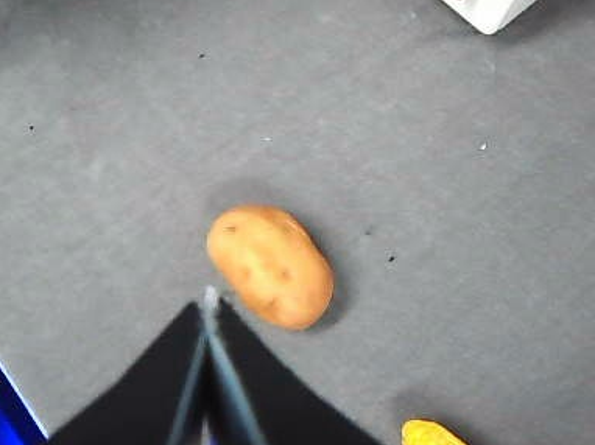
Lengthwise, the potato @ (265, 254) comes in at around 89 millimetres.
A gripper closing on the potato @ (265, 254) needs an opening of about 58 millimetres.
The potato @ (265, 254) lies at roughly 439 millimetres from the camera.
